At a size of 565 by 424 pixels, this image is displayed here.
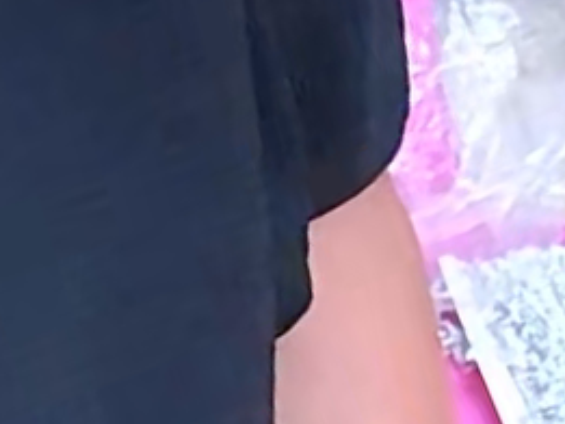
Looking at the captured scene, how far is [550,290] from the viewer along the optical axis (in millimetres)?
703

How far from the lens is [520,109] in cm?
76.1

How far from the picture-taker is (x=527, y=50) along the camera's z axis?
29.98 inches

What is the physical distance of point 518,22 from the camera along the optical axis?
0.767 meters

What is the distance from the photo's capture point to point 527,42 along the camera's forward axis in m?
0.762

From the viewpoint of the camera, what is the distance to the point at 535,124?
75.1cm

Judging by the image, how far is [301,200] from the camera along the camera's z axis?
25.7 centimetres

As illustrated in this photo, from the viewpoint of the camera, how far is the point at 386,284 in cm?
29.9

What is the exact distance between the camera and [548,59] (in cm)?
74.8
